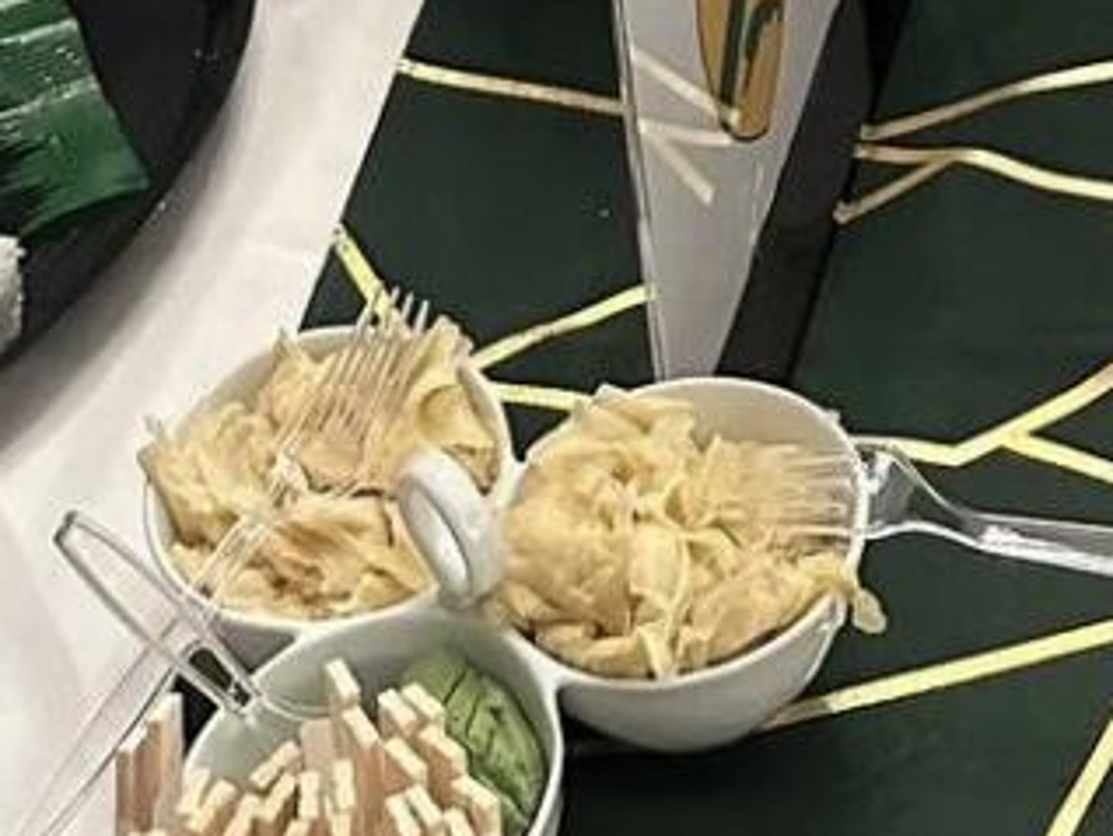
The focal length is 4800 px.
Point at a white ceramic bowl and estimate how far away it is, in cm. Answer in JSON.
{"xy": [757, 666], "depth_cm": 137.3}
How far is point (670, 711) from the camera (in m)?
1.38
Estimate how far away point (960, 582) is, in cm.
146.3
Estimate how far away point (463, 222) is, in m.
1.59
